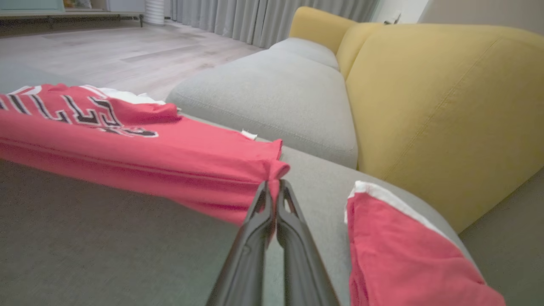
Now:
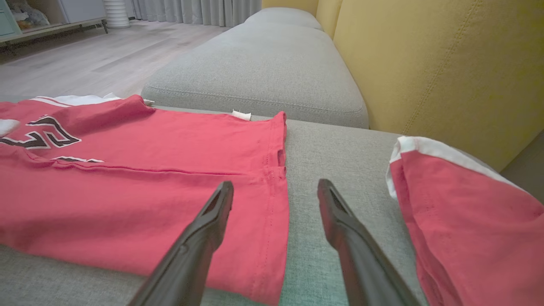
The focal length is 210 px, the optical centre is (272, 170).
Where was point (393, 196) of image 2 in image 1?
[346, 223]
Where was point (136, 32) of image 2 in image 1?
[169, 32]
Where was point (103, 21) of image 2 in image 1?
[141, 15]
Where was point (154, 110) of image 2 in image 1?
[181, 117]
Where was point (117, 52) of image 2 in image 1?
[147, 47]
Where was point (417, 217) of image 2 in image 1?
[355, 240]
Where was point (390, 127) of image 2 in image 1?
[373, 170]
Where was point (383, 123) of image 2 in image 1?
[369, 165]
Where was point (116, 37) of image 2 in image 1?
[149, 32]
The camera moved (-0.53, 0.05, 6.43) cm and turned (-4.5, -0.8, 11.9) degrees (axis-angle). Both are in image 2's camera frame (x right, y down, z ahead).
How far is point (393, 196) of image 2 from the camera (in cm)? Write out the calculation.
Match in image 1: (346, 223)
Lens distortion: small
Without the rotation = (346, 223) rotated by (4.5, 0.8, -11.9) degrees = (356, 190)
Disparity in x = 356 - 393 = -37 px
Pixels from centre = 356 - 272 = 84 px
Depth = (focal length × move right - pixels from centre × move ahead) / disparity = (210 × (-0.53) - 84 × 6.43) / (-37) = (-111.3 - 540.12) / (-37) = -651.42 / (-37) = 17.6 cm
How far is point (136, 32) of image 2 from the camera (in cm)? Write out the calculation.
Match in image 1: (169, 32)
Lens distortion: small
Without the rotation = (169, 32) rotated by (4.5, 0.8, -11.9) degrees = (138, 34)
Disparity in x = 138 - 136 = 2 px, too small to triangulate
Depth by eye ≈ 235.2 cm
